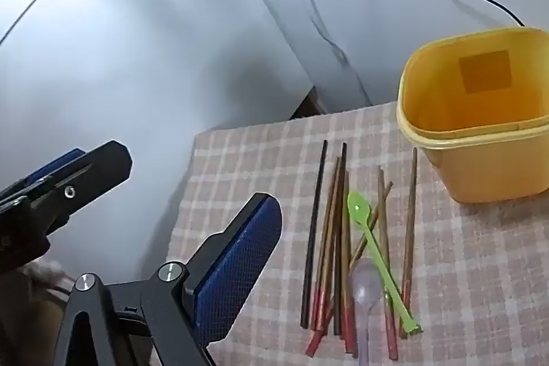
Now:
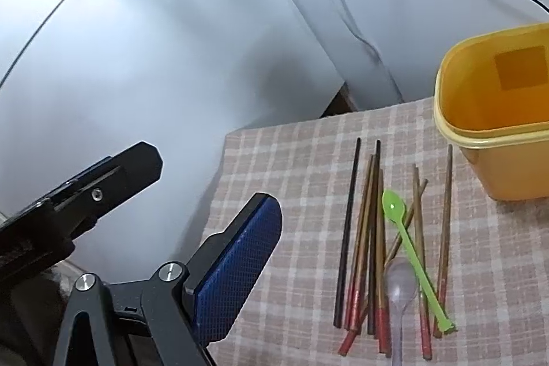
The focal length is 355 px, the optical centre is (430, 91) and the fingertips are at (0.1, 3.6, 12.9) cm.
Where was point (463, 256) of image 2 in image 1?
[427, 257]
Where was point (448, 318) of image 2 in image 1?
[413, 319]
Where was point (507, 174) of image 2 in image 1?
[470, 176]
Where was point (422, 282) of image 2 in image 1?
[387, 282]
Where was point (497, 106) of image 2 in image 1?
[461, 108]
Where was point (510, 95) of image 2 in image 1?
[473, 98]
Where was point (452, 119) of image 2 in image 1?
[416, 120]
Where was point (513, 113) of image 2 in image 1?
[476, 115]
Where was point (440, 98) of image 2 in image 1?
[404, 100]
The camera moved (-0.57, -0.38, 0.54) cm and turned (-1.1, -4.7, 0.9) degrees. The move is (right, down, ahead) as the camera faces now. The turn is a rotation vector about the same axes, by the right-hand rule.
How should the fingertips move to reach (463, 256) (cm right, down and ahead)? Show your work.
Same point in image 1: (427, 257)
Lens distortion: too large to triangulate
Depth ≈ 31.7 cm
Right of the camera ≈ 3.1 cm
Down from the camera ≈ 16.0 cm
From the fingertips = (right, down, depth) - fingertips = (3.1, 16.0, 31.7) - (0.1, 3.6, 12.9) = (3.0, 12.4, 18.8) cm
Is that point where the fingertips would close? no
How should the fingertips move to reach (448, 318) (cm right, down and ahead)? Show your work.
Same point in image 1: (413, 319)
Lens distortion: too large to triangulate
Depth ≈ 27.2 cm
Right of the camera ≈ 1.6 cm
Down from the camera ≈ 20.5 cm
From the fingertips = (right, down, depth) - fingertips = (1.6, 20.5, 27.2) - (0.1, 3.6, 12.9) = (1.5, 16.9, 14.3) cm
Is that point where the fingertips would close? no
